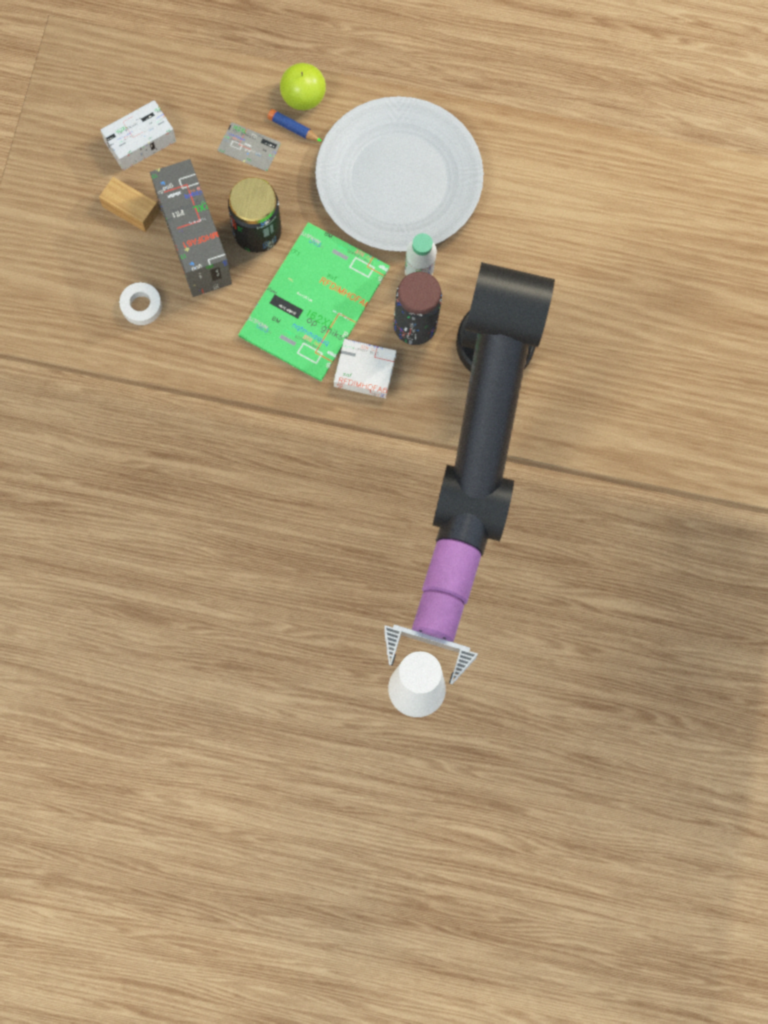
If you stretched a string from the cup located at (x=417, y=685) straight to the plate located at (x=399, y=172), how long would it be? around 0.83 meters
hey which is further back, the cup located at (x=417, y=685) or the plate located at (x=399, y=172) the plate
How much distance separates the camera from the bottle located at (x=420, y=255)? around 2.07 meters
How far is the box located at (x=191, y=227) from where the picture was taken? around 2.06 meters
Pixel (x=406, y=201) further away than pixel (x=590, y=927)? Answer yes or no. no
What's the z-distance of pixel (x=271, y=862) from the camera? around 2.63 meters
What is the depth value of pixel (x=401, y=376)? around 2.12 meters
From the camera, how far is pixel (x=395, y=683)? around 1.90 meters
